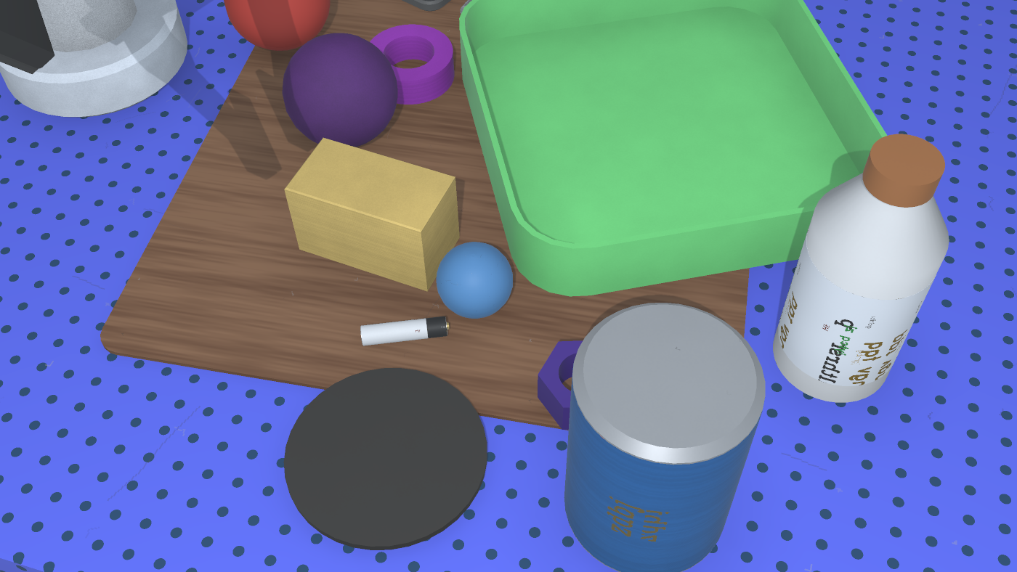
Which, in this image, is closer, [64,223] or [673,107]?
[64,223]

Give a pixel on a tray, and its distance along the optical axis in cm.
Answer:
(657,133), 64.5 cm

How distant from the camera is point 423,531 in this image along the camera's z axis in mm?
484

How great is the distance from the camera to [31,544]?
489 mm

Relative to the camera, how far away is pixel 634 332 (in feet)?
1.381

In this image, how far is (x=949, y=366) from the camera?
54.4 cm

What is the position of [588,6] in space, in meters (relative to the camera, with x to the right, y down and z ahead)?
(0.052, -0.183, 0.698)

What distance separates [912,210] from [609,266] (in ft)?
0.530

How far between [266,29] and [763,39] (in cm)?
31.9

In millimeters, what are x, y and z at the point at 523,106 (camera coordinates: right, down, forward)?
(9, -111, 661)

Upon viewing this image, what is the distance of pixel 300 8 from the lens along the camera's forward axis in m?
0.662

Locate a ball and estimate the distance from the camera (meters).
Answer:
(474, 279), 0.534 meters

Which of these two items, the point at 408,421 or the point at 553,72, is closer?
the point at 408,421

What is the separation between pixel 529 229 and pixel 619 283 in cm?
5.9

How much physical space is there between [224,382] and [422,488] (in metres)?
0.123

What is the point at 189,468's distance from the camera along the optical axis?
0.512 meters

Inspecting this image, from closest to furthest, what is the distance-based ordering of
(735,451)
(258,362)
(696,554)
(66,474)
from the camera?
(735,451)
(696,554)
(66,474)
(258,362)

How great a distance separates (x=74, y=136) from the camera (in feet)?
2.155

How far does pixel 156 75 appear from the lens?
2.196 ft
